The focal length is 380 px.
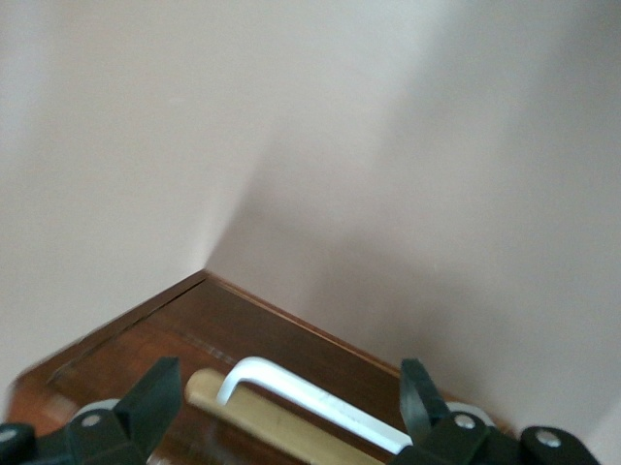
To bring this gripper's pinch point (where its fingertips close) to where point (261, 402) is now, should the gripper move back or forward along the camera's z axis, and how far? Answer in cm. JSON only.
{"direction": "forward", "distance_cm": 6.7}

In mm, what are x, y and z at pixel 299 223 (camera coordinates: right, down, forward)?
(-13, -13, 356)

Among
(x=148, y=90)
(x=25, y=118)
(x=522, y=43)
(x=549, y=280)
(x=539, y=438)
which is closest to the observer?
(x=539, y=438)

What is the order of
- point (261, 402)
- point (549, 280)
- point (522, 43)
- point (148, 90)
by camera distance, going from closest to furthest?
1. point (261, 402)
2. point (522, 43)
3. point (549, 280)
4. point (148, 90)

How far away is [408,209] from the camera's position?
33.5cm

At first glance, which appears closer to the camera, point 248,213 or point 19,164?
point 248,213

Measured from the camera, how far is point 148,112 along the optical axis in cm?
36.2

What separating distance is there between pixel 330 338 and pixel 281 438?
6.15 inches

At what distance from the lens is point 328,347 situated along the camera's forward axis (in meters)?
0.349

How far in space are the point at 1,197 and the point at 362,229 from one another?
1.310ft

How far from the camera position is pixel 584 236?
312 millimetres

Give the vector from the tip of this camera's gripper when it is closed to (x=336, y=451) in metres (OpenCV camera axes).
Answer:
(0.024, 0.064, 0.055)

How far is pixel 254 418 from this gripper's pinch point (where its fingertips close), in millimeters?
74

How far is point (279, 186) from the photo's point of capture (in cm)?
35.3

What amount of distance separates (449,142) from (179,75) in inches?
9.95

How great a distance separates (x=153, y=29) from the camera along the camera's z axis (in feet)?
1.133

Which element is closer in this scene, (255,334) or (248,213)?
(255,334)

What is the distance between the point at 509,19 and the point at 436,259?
0.201 meters

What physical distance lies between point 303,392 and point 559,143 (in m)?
0.277

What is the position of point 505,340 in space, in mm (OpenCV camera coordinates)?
(175, 95, 342)

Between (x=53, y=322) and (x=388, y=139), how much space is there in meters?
0.427

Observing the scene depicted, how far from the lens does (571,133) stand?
299 millimetres

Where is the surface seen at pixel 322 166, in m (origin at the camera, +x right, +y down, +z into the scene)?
(0.008, -0.064, 0.341)

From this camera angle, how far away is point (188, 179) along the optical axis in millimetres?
369

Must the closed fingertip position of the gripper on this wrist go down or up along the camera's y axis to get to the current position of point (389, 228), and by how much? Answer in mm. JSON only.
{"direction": "up", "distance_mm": 70}

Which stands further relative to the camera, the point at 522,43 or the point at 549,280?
the point at 549,280

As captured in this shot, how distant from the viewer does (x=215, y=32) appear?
1.101 ft
